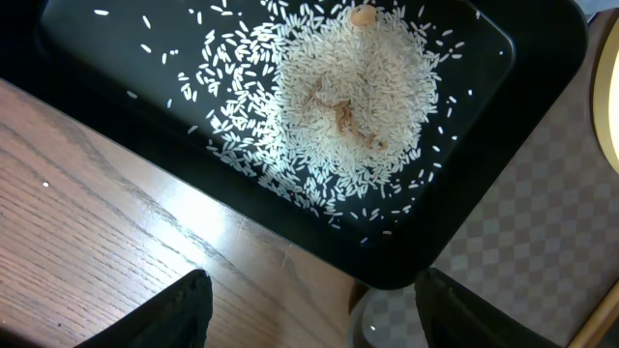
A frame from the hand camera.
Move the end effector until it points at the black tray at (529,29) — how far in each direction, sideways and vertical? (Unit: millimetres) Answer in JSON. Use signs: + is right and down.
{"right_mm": 130, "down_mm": -68}
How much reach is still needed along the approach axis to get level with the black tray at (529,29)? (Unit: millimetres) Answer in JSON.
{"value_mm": 134}
